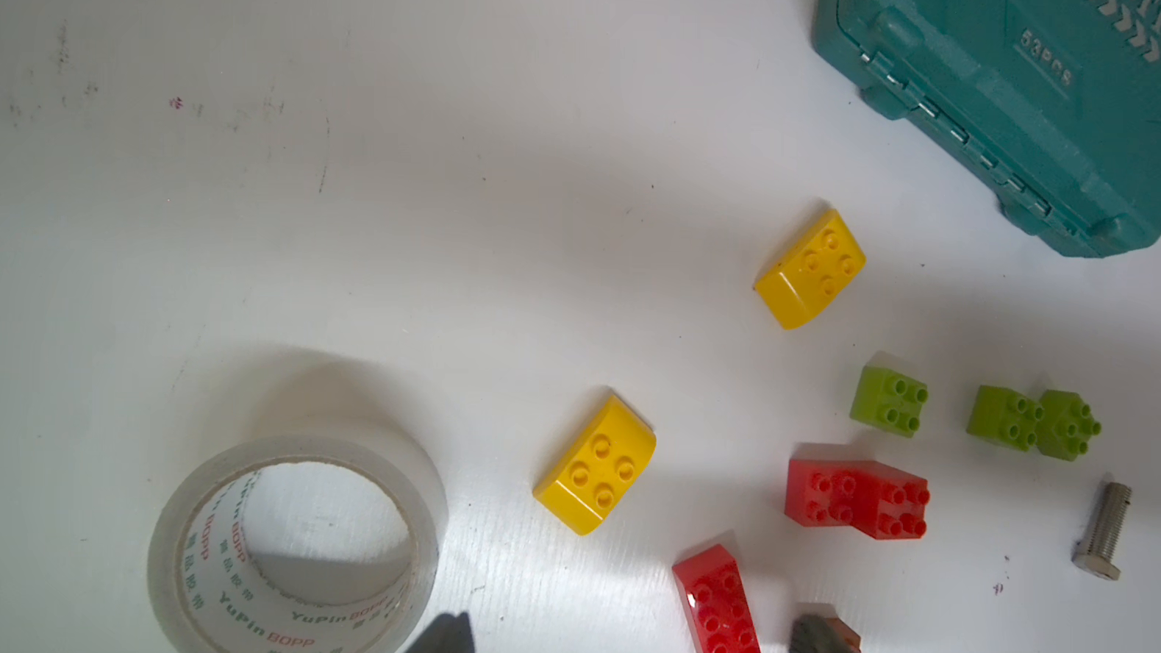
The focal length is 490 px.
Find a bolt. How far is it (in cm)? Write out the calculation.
Location: (1105, 529)
Edges: (1093, 574), (1120, 483)
Size in pixels = sqrt((1120 - 1093)^2 + (574 - 483)^2) = 95 px
True size ≈ 6.5 cm
Distance = focal length * true size / size in pixels = 490 * 6.5 / 95 = 33.5 cm
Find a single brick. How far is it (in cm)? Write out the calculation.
Location: (888, 404)
Edges: (857, 390), (921, 410)
Size in pixels = sqrt((921 - 857)^2 + (410 - 390)^2) = 67 px
True size ≈ 3.7 cm
Distance = focal length * true size / size in pixels = 490 * 3.7 / 67 = 27.1 cm
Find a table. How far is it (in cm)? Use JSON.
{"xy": [311, 151], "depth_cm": 21.4}
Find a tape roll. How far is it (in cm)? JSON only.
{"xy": [171, 577], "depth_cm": 16.9}
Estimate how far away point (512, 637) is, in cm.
25.2
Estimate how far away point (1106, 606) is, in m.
0.37
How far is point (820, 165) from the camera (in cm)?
28.2
